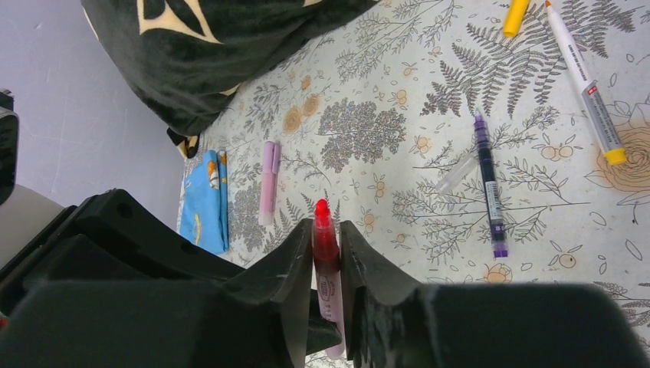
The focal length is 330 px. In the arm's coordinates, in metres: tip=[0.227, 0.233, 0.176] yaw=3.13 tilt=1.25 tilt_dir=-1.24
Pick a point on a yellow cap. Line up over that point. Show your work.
Yellow cap: pixel (510, 22)
Spot straight below the gripper: (479, 243)
Offset right in the picture ≈ 0.047 m
Offset up in the picture ≈ 0.173 m
Picture right, in the arm's axes = (cos(yaw), sin(yaw)) = (cos(3.13), sin(3.13)) = (-1.000, 0.012)
Picture up, in the arm's axes = (-sin(yaw), cos(yaw)) = (-0.012, -1.000)
Move = offset right × picture right + offset up × picture up = 0.047 × (-1.000, 0.012) + 0.173 × (-0.012, -1.000) = (-0.049, -0.172) m
New position = tip + move = (0.227, 0.233) + (-0.049, -0.172) = (0.178, 0.061) m
Distance to move = √((-0.049)² + (-0.172)²) = 0.179 m
Lined up before the move (within 0.02 m)? 0.179 ≥ 0.02, so no
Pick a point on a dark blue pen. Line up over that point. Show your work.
Dark blue pen: pixel (490, 189)
Spot straight below the gripper: (479, 243)
Offset right in the picture ≈ 0.017 m
Offset up in the picture ≈ 0.040 m
Picture right, in the arm's axes = (cos(yaw), sin(yaw)) = (cos(3.13), sin(3.13)) = (-1.000, 0.012)
Picture up, in the arm's axes = (-sin(yaw), cos(yaw)) = (-0.012, -1.000)
Move = offset right × picture right + offset up × picture up = 0.017 × (-1.000, 0.012) + 0.040 × (-0.012, -1.000) = (-0.017, -0.040) m
New position = tip + move = (0.227, 0.233) + (-0.017, -0.040) = (0.210, 0.193) m
Distance to move = √((-0.017)² + (-0.040)²) = 0.043 m
Lined up before the move (within 0.02 m)? 0.043 ≥ 0.02, so no
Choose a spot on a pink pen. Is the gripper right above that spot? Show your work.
Pink pen: pixel (271, 149)
Spot straight below the gripper: (479, 243)
Offset right in the picture ≈ -0.262 m
Offset up in the picture ≈ 0.142 m
Picture right, in the arm's axes = (cos(yaw), sin(yaw)) = (cos(3.13), sin(3.13)) = (-1.000, 0.012)
Picture up, in the arm's axes = (-sin(yaw), cos(yaw)) = (-0.012, -1.000)
Move = offset right × picture right + offset up × picture up = -0.262 × (-1.000, 0.012) + 0.142 × (-0.012, -1.000) = (0.260, -0.145) m
New position = tip + move = (0.227, 0.233) + (0.260, -0.145) = (0.487, 0.088) m
Distance to move = √(0.260² + (-0.145)²) = 0.298 m
Lined up (within 0.02 m)? 0.298 ≥ 0.02, so no
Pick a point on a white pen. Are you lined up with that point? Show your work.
White pen: pixel (583, 80)
Spot straight below the gripper: (479, 243)
Offset right in the picture ≈ 0.085 m
Offset up in the picture ≈ 0.104 m
Picture right, in the arm's axes = (cos(yaw), sin(yaw)) = (cos(3.13), sin(3.13)) = (-1.000, 0.012)
Picture up, in the arm's axes = (-sin(yaw), cos(yaw)) = (-0.012, -1.000)
Move = offset right × picture right + offset up × picture up = 0.085 × (-1.000, 0.012) + 0.104 × (-0.012, -1.000) = (-0.086, -0.103) m
New position = tip + move = (0.227, 0.233) + (-0.086, -0.103) = (0.141, 0.130) m
Distance to move = √((-0.086)² + (-0.103)²) = 0.134 m
Lined up (within 0.02 m)? 0.134 ≥ 0.02, so no
